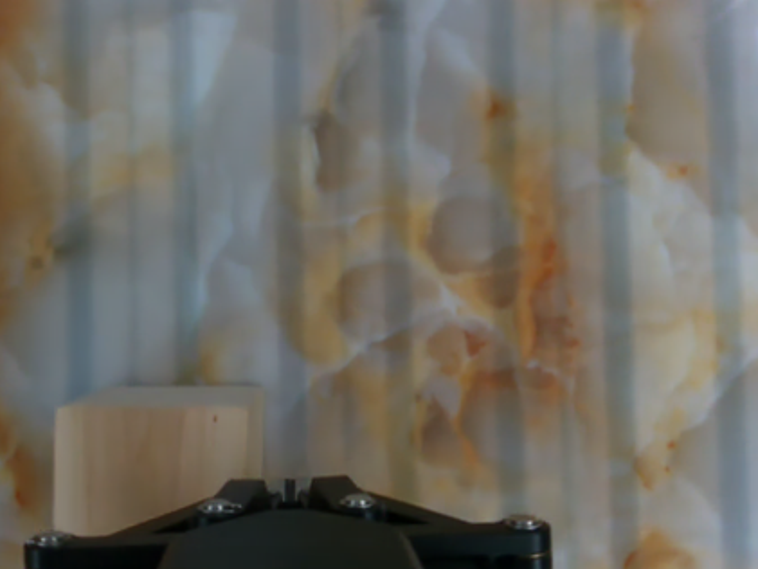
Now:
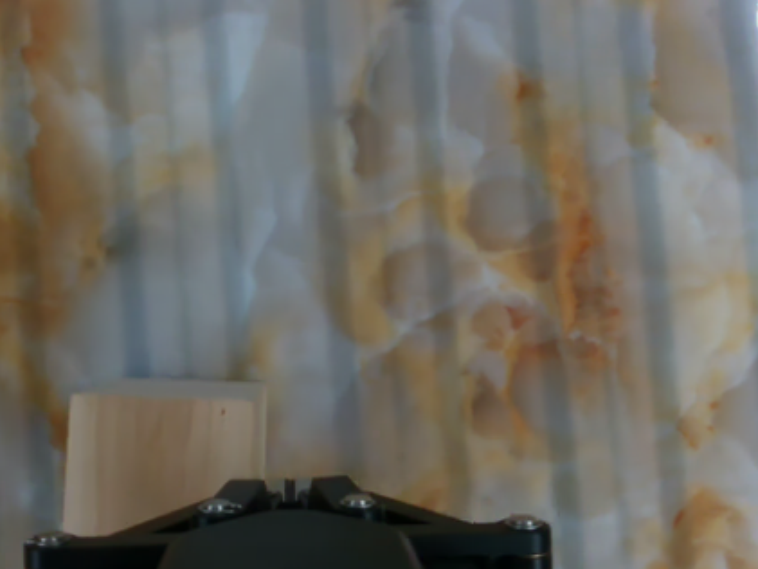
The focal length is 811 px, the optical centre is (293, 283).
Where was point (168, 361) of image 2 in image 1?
[112, 367]
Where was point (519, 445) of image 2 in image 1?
[469, 475]
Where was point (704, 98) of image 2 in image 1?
[681, 127]
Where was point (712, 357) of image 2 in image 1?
[673, 395]
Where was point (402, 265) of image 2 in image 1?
[359, 282]
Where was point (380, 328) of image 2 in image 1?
[333, 346]
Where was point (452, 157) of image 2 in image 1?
[418, 174]
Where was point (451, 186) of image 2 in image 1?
[414, 203]
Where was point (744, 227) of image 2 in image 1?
[714, 263]
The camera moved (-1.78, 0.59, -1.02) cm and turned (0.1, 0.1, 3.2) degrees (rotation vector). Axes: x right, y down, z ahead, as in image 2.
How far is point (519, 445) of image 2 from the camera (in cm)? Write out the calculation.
In image 1: (469, 475)
Lens distortion: small
Corrected for the turn = (469, 475) rotated by (-0.1, -0.1, -3.2) degrees = (478, 466)
Parallax in x = 478 - 519 = -41 px
Pixels from centre = 478 - 293 = 185 px
Depth = (focal length * move right - pixels from centre * move ahead) / parallax = (811 * (-1.78) - 185 * (-1.02)) / (-41) = (-1443.58 - (-188.7)) / (-41) = -1254.88 / (-41) = 30.6 cm
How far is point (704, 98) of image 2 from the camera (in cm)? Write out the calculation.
In image 1: (681, 127)
Lens distortion: small
Corrected for the turn = (681, 127) rotated by (-0.1, -0.1, -3.2) degrees = (670, 107)
Parallax in x = 670 - 704 = -34 px
Pixels from centre = 670 - 293 = 377 px
Depth = (focal length * move right - pixels from centre * move ahead) / parallax = (811 * (-1.78) - 377 * (-1.02)) / (-34) = (-1443.58 - (-384.54)) / (-34) = -1059.04 / (-34) = 31.1 cm
